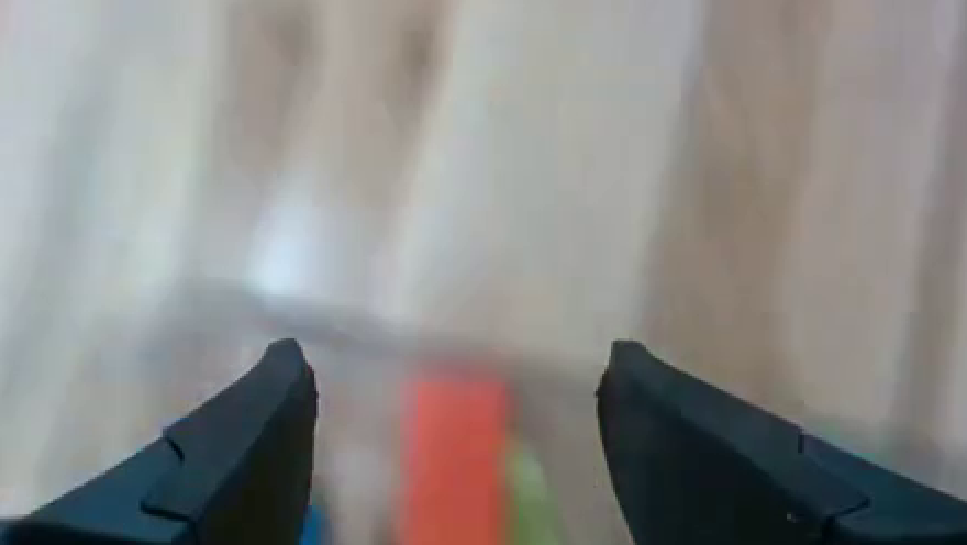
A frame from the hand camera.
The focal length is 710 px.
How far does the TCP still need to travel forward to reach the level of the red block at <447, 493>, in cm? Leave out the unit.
8.2
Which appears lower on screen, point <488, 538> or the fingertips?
point <488, 538>
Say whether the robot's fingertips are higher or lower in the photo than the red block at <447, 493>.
higher
